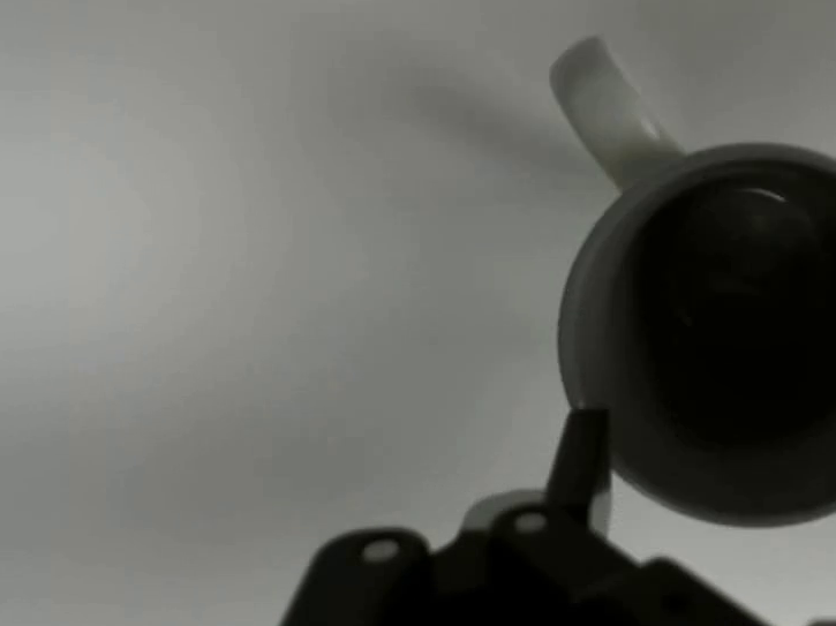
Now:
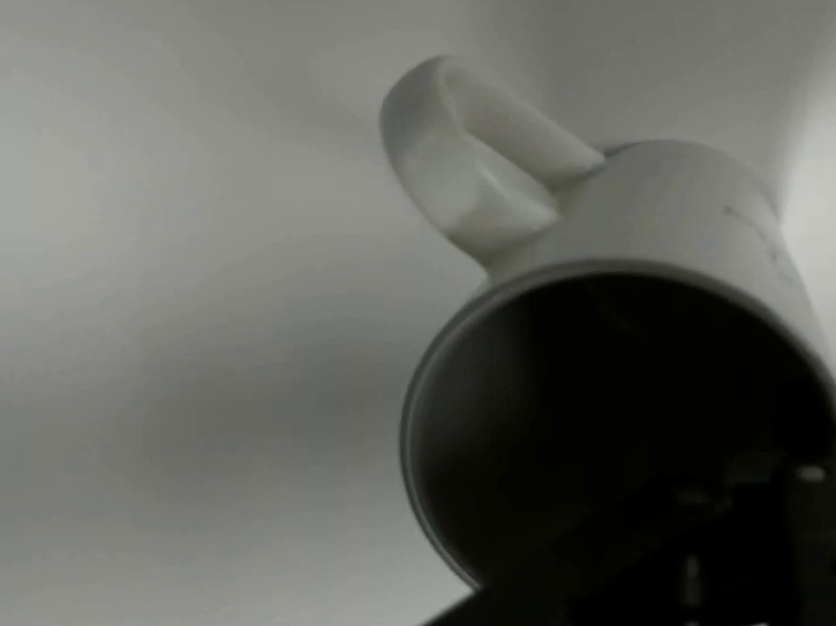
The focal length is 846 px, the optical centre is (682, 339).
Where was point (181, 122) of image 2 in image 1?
[208, 345]
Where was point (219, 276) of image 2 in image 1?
[178, 466]
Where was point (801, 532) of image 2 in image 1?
on the gripper
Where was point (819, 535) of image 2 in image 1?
on the gripper
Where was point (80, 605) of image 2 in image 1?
out of view
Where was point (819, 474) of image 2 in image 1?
on the gripper
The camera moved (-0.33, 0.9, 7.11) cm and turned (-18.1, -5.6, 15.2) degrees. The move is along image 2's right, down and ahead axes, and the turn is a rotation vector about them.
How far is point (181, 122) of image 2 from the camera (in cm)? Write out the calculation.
Same point in image 1: (208, 345)
Lens distortion: small
With the camera's turn undone = (208, 345) rotated by (18.1, 5.6, -15.2) degrees = (283, 193)
Parallax in x = 283 - 181 = 102 px
Pixels from centre = 283 - 682 = -399 px
Depth = (focal length * move right - pixels from centre * move ahead) / parallax = (846 * (-0.33) - (-399) * 7.11) / 102 = (-279.18 - (-2836.89)) / 102 = 2557.71 / 102 = 25.1 cm
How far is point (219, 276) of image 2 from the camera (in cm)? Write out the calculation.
Same point in image 1: (178, 466)
Lens distortion: small
With the camera's turn undone = (178, 466) rotated by (18.1, 5.6, -15.2) degrees = (305, 309)
Parallax in x = 305 - 219 = 86 px
Pixels from centre = 305 - 682 = -377 px
Depth = (focal length * move right - pixels from centre * move ahead) / parallax = (846 * (-0.33) - (-377) * 7.11) / 86 = (-279.18 - (-2680.47)) / 86 = 2401.29 / 86 = 27.9 cm
